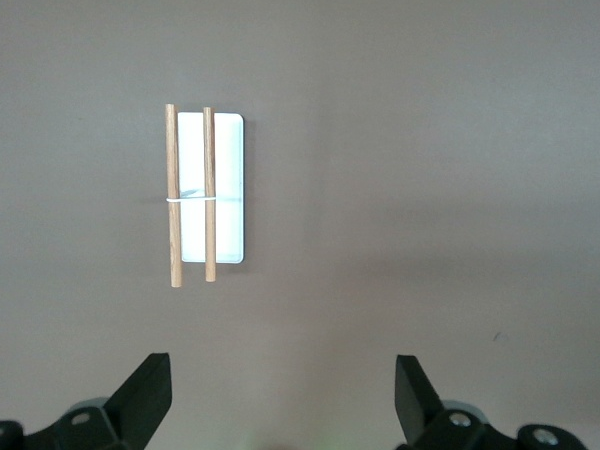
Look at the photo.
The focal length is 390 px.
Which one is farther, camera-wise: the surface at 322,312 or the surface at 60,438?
The surface at 322,312
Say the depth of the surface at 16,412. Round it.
Around 70 centimetres
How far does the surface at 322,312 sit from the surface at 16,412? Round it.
Around 59 centimetres
